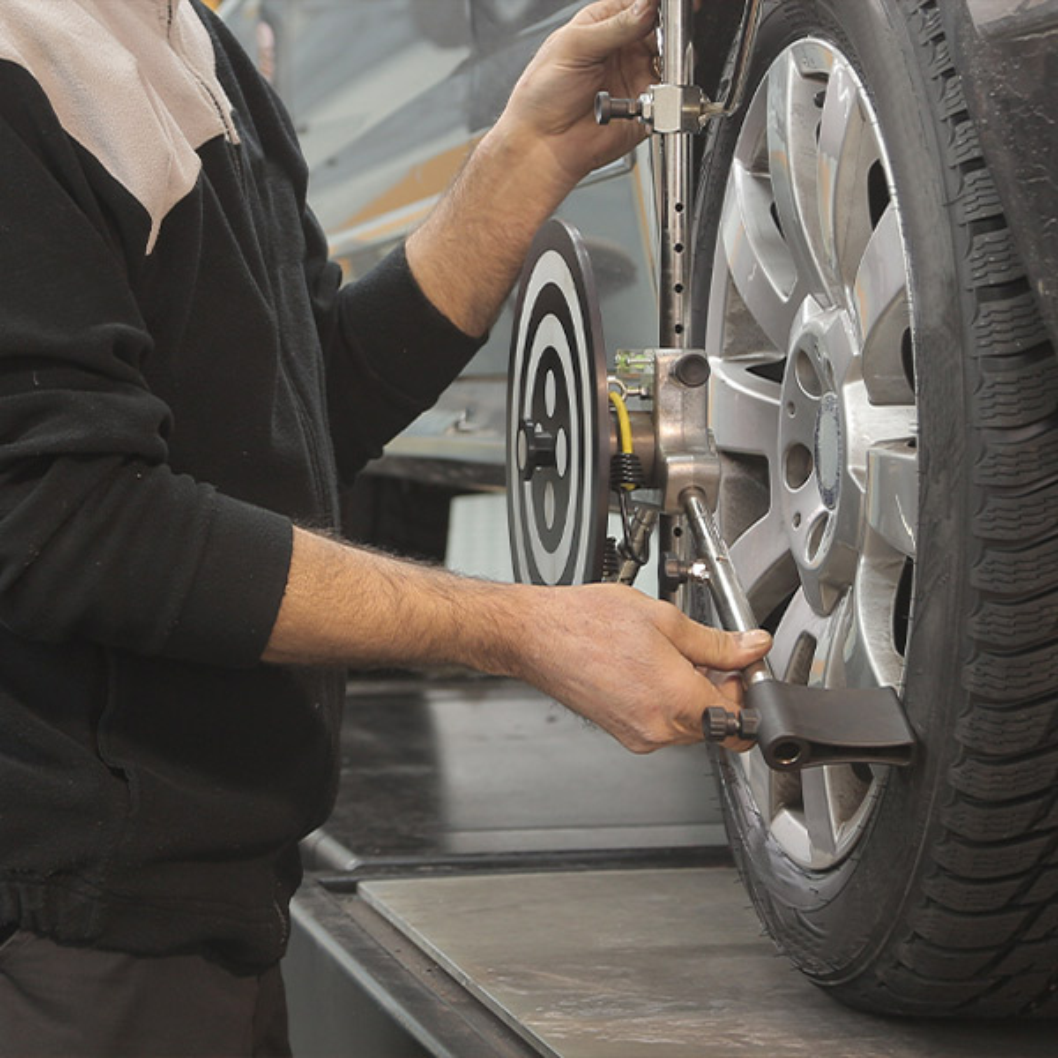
Input: Please report the distance between the lens and the wheel spoke located at column 797, row 171.
[1] 1.48 m [2] 3.04 m [3] 6.27 m
Output: [1]
Input: Work out how far the wheel center cap located at column 829, row 450 is from the black and white target disc located at column 556, row 415.
[1] 0.24 m [2] 0.10 m [3] 0.15 m
Output: [3]
Input: For this image, determine the depth of the wheel center cap located at column 829, row 450.
[1] 2.44 m [2] 1.42 m
Output: [2]
Input: farther from camera: the spot at pixel column 371, row 399 or the black and white target disc located at column 556, row 415?
[1] the spot at pixel column 371, row 399 [2] the black and white target disc located at column 556, row 415
Output: [1]
Input: Of the wheel hub located at column 819, row 454 and the spot at pixel column 436, row 898, which one is farther from the camera?
[1] the wheel hub located at column 819, row 454 [2] the spot at pixel column 436, row 898
Output: [2]
Input: Which sits further from the lens, the spot at pixel column 415, row 374 or the spot at pixel column 186, row 376?
[1] the spot at pixel column 415, row 374 [2] the spot at pixel column 186, row 376
Output: [1]
